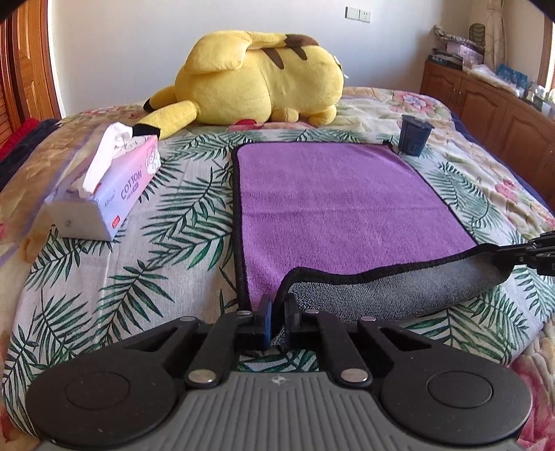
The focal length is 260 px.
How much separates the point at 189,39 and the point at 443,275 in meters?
1.557

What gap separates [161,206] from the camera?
0.267 metres

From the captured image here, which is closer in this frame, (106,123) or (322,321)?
(322,321)

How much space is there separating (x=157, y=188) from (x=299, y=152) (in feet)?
0.682

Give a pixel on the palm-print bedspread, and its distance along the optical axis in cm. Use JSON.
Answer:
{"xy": [104, 278], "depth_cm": 19.3}

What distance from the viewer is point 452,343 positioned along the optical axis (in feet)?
0.533

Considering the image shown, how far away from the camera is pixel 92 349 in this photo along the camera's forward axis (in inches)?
5.68

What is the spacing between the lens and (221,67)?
0.398m

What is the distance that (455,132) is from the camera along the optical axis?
66.8 centimetres

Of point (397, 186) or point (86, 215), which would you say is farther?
point (397, 186)

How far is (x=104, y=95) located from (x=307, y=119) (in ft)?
4.587

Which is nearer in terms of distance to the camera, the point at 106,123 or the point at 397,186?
the point at 397,186

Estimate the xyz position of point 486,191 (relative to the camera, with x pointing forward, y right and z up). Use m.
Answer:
(0.398, 0.422, 0.100)

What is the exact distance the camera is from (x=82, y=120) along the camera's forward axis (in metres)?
0.500

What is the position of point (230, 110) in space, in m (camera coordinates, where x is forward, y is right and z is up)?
(0.462, -0.099, 0.259)

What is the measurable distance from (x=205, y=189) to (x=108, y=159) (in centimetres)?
12.2

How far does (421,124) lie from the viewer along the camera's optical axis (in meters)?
0.387

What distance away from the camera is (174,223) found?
0.819ft

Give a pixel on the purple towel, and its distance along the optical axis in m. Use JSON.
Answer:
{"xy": [333, 201], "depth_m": 0.282}
